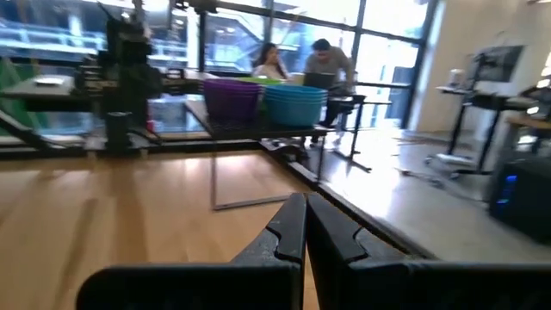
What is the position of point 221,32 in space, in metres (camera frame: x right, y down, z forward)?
(-0.692, -1.466, 3.286)

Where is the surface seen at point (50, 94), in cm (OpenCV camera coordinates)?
(-79.7, -21.6, 95.8)

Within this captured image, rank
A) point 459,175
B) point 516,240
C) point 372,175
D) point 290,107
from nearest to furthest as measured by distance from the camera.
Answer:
point 290,107
point 516,240
point 372,175
point 459,175

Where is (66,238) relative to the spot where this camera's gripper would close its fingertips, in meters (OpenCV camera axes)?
(-0.293, 0.090, 0.257)

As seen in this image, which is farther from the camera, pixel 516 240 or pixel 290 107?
pixel 516 240

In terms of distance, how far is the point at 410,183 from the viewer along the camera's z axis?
9.356 feet

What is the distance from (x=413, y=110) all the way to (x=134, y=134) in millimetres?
4869

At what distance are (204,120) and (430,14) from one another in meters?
4.931

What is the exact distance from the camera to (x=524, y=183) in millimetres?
2150

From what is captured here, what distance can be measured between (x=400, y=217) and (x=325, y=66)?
5.634 feet

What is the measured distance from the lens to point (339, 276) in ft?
0.211

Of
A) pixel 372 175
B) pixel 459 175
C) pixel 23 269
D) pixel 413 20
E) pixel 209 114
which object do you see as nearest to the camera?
pixel 23 269

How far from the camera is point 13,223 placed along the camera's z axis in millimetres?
386

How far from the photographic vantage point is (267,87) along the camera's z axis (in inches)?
20.40

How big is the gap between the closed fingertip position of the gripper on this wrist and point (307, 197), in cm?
1.1

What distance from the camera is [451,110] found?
181.40 inches

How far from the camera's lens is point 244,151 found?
778 millimetres

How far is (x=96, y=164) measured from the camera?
1.960 feet

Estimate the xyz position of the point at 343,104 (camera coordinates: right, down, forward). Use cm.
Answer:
(67.9, -55.6, 299.3)

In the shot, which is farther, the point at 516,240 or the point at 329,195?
the point at 516,240

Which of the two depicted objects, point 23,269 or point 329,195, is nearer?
point 23,269

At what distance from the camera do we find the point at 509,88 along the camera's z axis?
2894 millimetres

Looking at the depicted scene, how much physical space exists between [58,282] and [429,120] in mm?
5244

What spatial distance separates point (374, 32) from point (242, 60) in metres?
2.124

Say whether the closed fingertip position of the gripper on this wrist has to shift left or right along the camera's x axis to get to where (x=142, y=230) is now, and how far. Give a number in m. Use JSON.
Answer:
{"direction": "left", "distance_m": 0.209}

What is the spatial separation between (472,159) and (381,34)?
7.260 feet

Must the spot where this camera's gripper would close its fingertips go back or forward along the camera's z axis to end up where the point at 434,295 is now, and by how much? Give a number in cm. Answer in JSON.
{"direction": "back", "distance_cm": 7.4}
